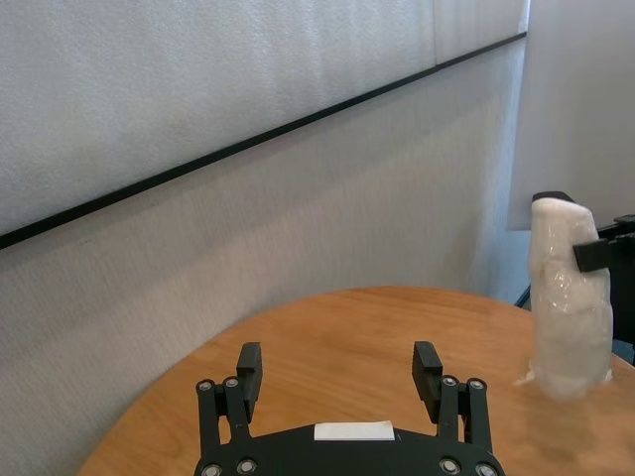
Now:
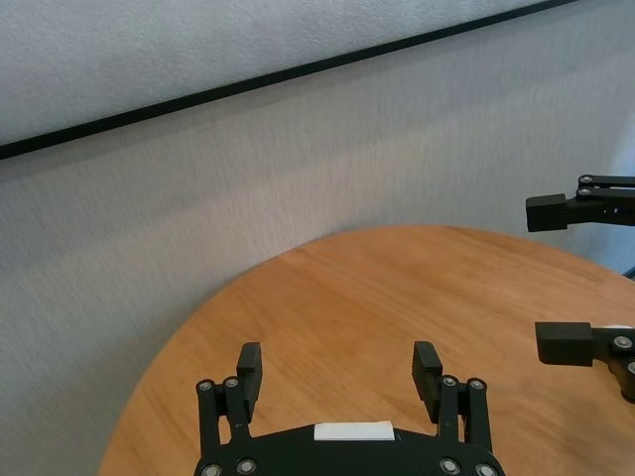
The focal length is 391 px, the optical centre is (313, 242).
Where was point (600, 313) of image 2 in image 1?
[495, 343]
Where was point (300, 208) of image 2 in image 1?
[204, 301]
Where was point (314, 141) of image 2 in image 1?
[205, 233]
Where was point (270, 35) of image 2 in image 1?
[140, 144]
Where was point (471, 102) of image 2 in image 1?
[349, 173]
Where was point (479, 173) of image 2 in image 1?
[373, 232]
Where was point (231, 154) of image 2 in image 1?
[119, 261]
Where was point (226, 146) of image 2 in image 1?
[112, 254]
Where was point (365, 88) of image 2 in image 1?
[247, 177]
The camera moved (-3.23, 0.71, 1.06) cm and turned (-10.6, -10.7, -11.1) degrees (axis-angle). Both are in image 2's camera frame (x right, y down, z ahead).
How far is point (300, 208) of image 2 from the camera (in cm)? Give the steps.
In image 1: (204, 301)
Lens distortion: small
With the camera's turn undone = (204, 301) rotated by (10.6, 10.7, 11.1) degrees = (278, 213)
Disparity in x = 278 - 300 = -22 px
Pixels from centre = 278 - 313 = -35 px
Depth = (focal length * move right - pixels from centre * move ahead) / disparity = (391 * (-3.23) - (-35) * 1.06) / (-22) = (-1262.93 - (-37.1)) / (-22) = -1225.83 / (-22) = 55.7 cm
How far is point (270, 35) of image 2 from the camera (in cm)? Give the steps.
In image 1: (140, 144)
Lens distortion: small
With the camera's turn undone = (140, 144) rotated by (10.6, 10.7, 11.1) degrees = (241, 45)
Disparity in x = 241 - 270 = -29 px
Pixels from centre = 241 - 313 = -72 px
Depth = (focal length * move right - pixels from centre * move ahead) / disparity = (391 * (-3.23) - (-72) * 1.06) / (-29) = (-1262.93 - (-76.32)) / (-29) = -1186.61 / (-29) = 40.9 cm
